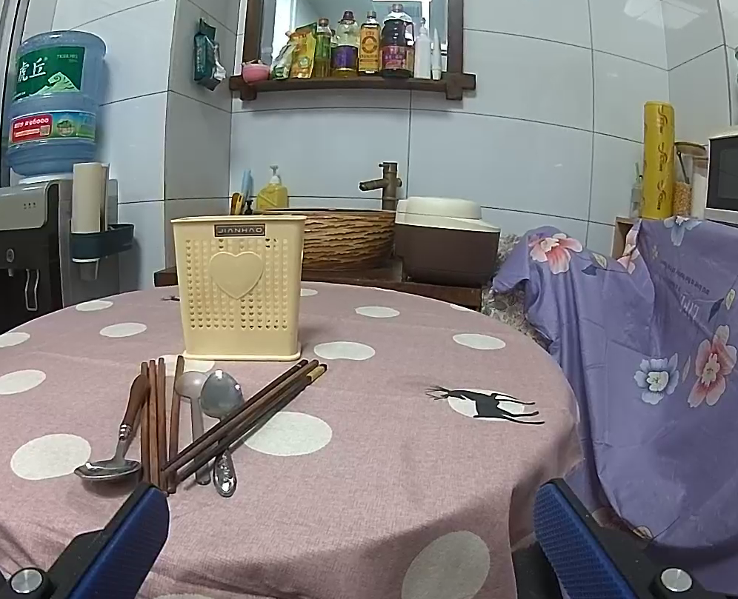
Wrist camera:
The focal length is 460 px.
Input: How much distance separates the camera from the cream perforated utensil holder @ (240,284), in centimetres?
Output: Roughly 46.6 cm
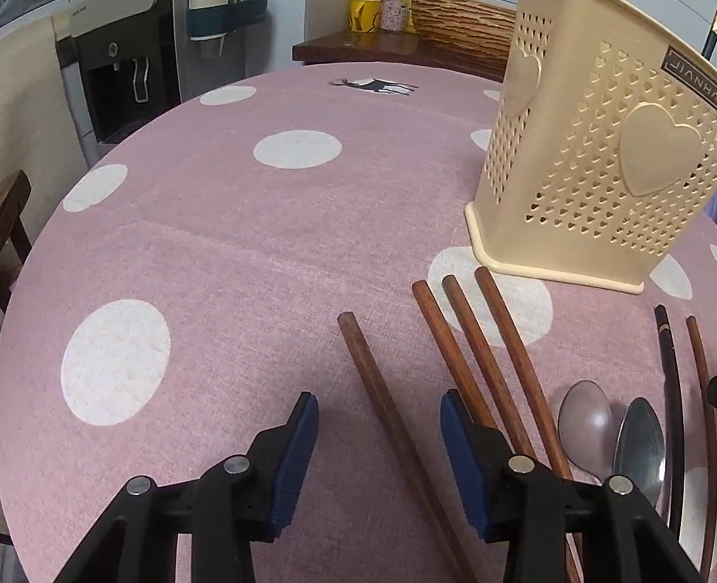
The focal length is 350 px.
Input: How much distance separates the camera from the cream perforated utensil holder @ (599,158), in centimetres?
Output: Roughly 11.8 cm
